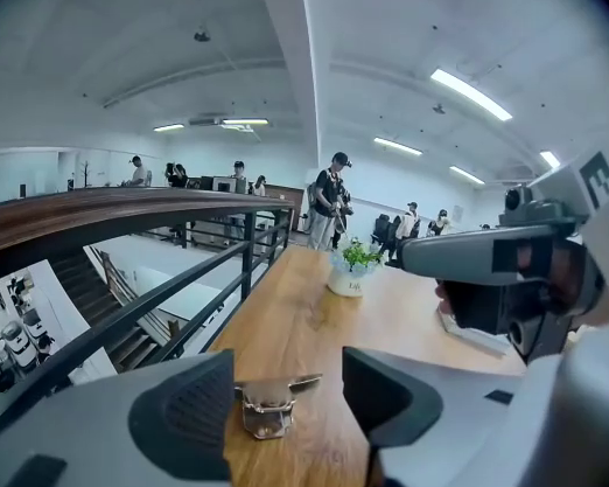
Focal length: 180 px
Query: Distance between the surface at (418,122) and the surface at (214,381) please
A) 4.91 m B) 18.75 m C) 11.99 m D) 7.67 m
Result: A
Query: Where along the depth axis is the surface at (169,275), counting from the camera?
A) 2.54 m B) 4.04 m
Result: A
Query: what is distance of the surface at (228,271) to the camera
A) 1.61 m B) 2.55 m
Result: B
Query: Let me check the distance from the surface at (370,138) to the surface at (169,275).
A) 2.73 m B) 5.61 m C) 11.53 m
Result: B
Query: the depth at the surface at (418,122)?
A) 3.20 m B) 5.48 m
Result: A
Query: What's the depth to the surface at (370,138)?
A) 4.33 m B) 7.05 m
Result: A
